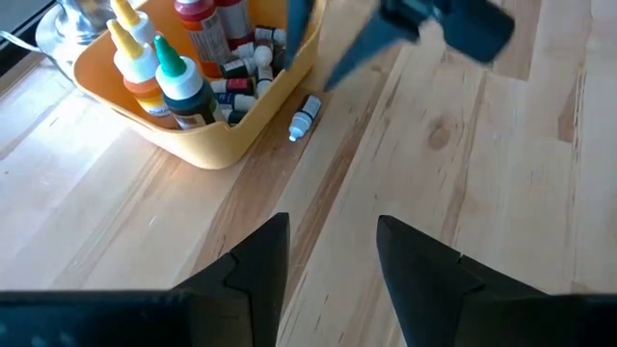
In the gripper frame, what is the left/right and up/down move toward the food coloring bottles located at (183,71) in m?
left by 0.096 m and up by 0.050 m
What's the approach-axis offset to the food coloring bottles located at (183,71) from the fingertips in m?
0.124 m
